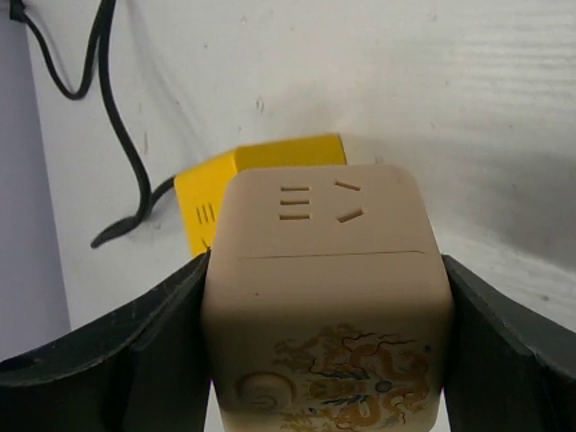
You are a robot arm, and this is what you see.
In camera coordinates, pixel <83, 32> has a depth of 48.0 cm.
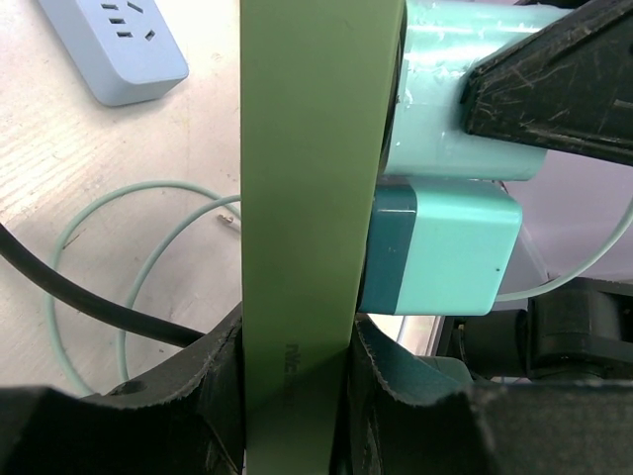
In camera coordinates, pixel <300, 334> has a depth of 10.0 cm.
